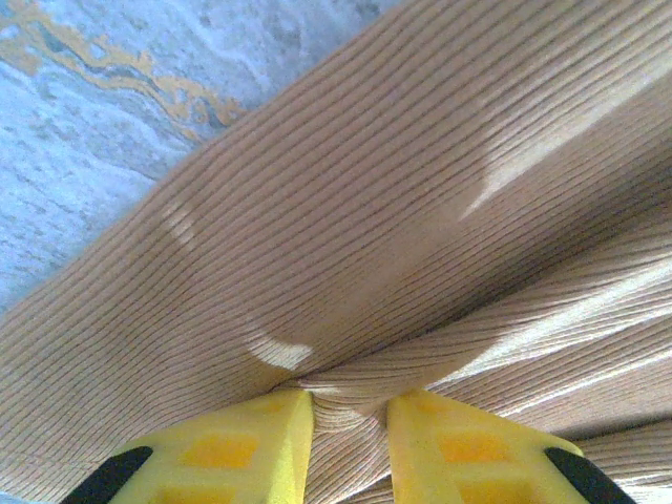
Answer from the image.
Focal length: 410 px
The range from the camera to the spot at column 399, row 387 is 8.1 centimeters.
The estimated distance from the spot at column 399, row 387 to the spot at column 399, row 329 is 1.2 centimeters.
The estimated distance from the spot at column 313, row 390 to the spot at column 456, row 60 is 6.4 centimeters.
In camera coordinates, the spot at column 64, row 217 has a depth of 6.8 centimeters.
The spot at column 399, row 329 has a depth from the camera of 7.8 centimeters.
